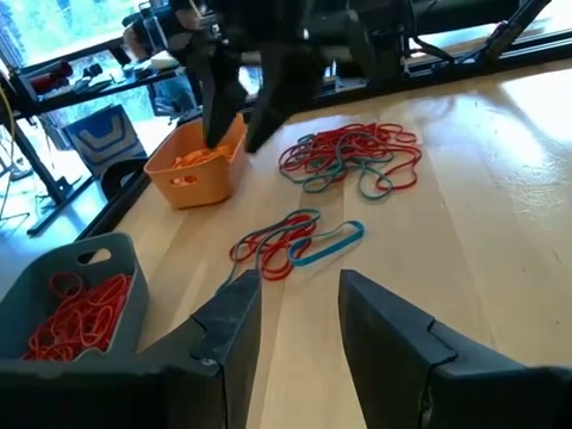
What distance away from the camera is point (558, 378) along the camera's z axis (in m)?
0.038

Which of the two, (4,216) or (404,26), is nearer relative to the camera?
(404,26)

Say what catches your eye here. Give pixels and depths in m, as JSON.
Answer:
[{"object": "orange basket", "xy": [197, 169], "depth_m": 0.433}]

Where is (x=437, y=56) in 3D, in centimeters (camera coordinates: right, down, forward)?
(23.5, -24.5, 61.0)

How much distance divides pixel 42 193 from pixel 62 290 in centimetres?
306.8

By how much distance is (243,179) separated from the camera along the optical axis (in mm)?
501

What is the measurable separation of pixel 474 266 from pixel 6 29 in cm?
379.9

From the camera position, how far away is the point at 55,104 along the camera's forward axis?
1.887 meters

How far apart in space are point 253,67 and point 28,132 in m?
2.791

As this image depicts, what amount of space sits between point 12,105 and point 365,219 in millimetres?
2202

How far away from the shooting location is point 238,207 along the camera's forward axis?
1.452ft

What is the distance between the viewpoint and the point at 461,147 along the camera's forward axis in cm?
43.3

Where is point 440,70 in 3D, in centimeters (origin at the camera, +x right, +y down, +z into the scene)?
(23.3, -21.8, 59.5)

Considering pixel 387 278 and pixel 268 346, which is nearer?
pixel 268 346

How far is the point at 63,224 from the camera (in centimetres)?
240.3

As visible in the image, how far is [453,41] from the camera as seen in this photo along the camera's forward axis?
686 millimetres

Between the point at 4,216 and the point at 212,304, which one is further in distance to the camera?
the point at 4,216

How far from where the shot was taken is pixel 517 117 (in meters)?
0.457
